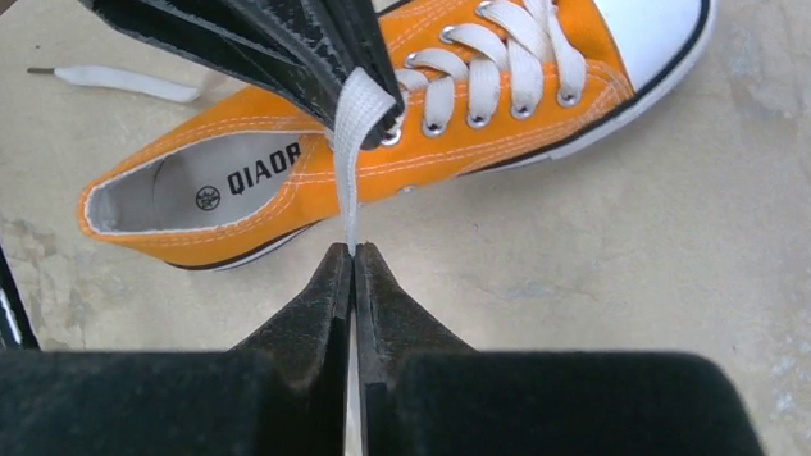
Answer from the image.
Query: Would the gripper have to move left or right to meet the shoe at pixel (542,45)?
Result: Right
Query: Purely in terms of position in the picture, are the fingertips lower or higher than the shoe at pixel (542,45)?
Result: Lower
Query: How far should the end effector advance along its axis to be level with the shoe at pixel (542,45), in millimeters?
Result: Approximately 85 mm
